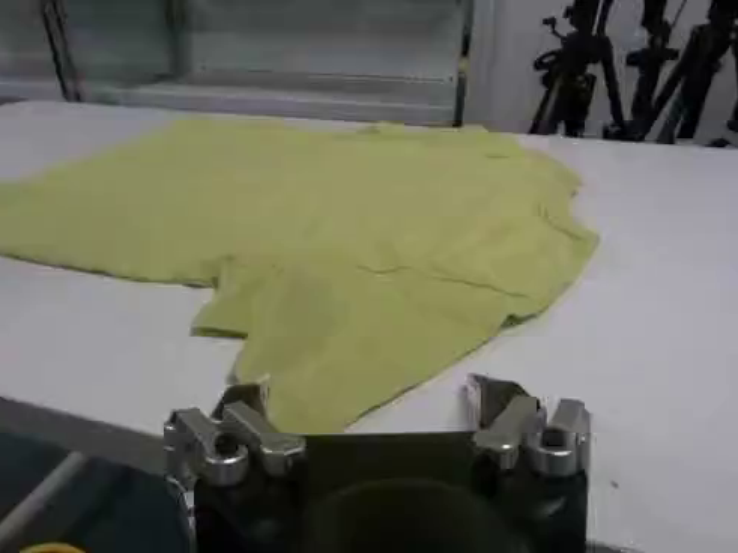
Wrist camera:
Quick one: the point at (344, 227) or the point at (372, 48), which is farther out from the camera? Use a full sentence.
Depth comparison of the point at (372, 48) and the point at (344, 227): the farther is the point at (372, 48).
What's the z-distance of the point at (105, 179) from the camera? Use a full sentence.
From the lens, the point at (105, 179) is about 49.2 centimeters away.
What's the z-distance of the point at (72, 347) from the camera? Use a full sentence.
The camera's distance to the point at (72, 347) comes out to 25.8 centimeters.
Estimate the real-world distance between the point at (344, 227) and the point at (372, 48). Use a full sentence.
The point at (344, 227) and the point at (372, 48) are 120.8 centimeters apart.
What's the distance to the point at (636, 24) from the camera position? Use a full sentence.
Relative to the camera, the point at (636, 24) sits at a depth of 138.5 centimeters.
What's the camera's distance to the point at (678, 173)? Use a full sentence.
In camera coordinates, the point at (678, 173) has a depth of 53.9 centimeters.
